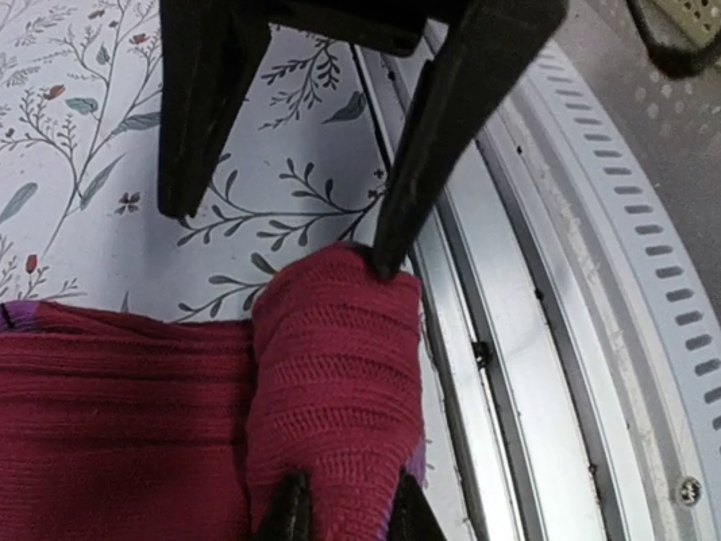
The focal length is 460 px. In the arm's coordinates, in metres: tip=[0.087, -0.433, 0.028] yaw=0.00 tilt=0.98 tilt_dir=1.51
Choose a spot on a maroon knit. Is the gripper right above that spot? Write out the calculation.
Maroon knit: at (335, 409)
Spot straight below the gripper: (342, 496)
Error right in the picture: about -0.005 m
Error up in the picture: about 0.017 m
Picture right, in the arm's axes = (cos(yaw), sin(yaw)) = (cos(0.00), sin(0.00)) = (1.000, 0.000)
Picture up, in the arm's axes = (-sin(yaw), cos(yaw)) = (0.000, 1.000)
Move = error right * picture right + error up * picture up = -0.005 * (1.000, 0.000) + 0.017 * (0.000, 1.000) = (-0.005, 0.017) m
Target = tip + move = (0.087, -0.433) + (-0.005, 0.017) = (0.082, -0.416) m
Distance to move = sqrt((-0.005)^2 + 0.017^2) = 0.018 m
Lined up (within 0.02 m)? 0.018 < 0.02, so yes
